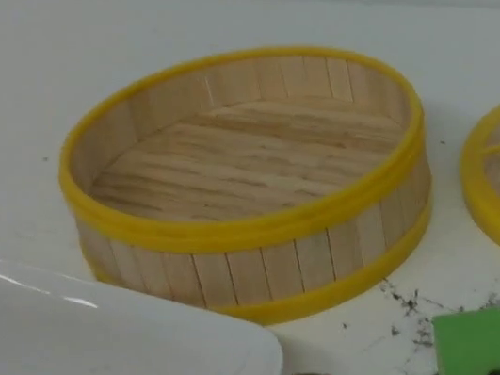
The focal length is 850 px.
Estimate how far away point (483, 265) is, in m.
0.488
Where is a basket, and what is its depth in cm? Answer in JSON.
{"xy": [246, 178], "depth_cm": 54.0}
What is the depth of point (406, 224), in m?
0.489
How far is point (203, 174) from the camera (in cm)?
55.0
